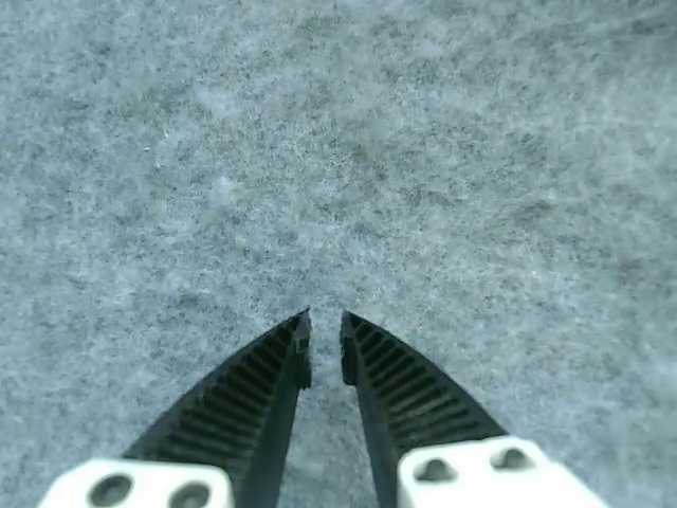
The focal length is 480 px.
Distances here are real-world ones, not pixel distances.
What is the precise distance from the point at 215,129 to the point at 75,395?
0.09m

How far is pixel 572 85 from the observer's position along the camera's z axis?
0.13m

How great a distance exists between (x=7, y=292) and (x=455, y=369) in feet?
0.44

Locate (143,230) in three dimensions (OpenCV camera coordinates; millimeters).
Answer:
(-58, -7, 141)

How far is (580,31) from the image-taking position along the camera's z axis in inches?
5.12

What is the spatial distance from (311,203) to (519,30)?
0.07 m

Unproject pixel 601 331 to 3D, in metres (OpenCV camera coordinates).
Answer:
(0.069, 0.020, 0.127)

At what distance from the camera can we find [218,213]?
0.14 m

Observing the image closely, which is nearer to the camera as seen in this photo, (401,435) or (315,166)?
(401,435)

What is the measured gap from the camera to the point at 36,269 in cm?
14.4

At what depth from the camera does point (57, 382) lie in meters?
0.14

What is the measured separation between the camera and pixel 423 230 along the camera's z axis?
0.13 meters

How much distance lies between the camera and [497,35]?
132 mm

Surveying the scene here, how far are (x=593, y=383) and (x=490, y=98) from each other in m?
0.08

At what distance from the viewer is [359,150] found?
137 mm

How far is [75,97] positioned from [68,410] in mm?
94

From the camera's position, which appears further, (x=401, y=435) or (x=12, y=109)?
(x=12, y=109)

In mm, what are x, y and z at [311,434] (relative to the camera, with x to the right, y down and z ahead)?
(-8, 50, 132)

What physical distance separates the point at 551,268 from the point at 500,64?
58 millimetres

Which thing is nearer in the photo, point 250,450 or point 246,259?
point 250,450

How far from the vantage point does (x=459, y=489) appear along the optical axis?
0.224ft
